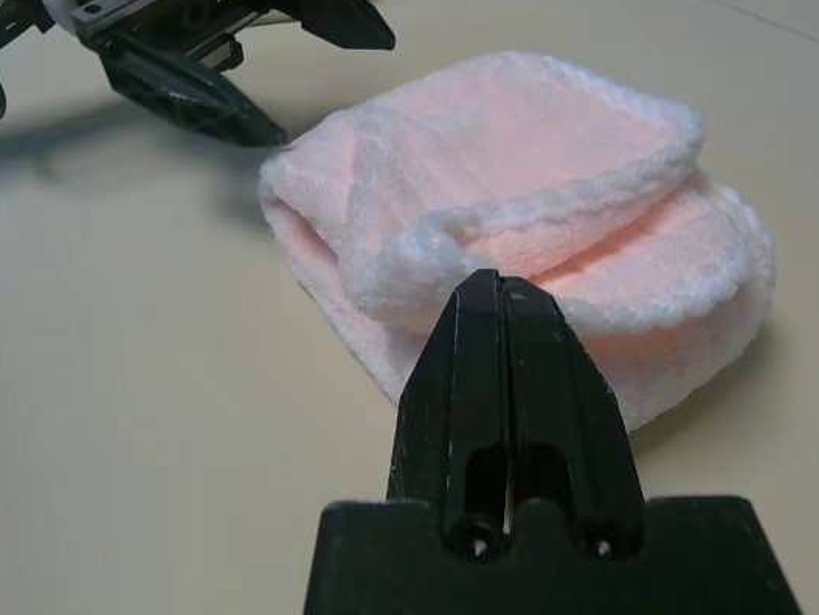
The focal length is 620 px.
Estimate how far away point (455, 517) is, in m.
0.07
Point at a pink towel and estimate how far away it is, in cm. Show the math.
Pixel: (525, 165)
Endpoints: (353, 350), (702, 139)
Span in the image = sqrt((702 - 353)^2 + (350 - 139)^2) = 408 px
Real span ≈ 13.5 cm
Depth = focal length * real span / span in the image = 620 * 13.5 / 408 = 20.5 cm
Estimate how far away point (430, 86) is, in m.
0.24
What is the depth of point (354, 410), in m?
0.21
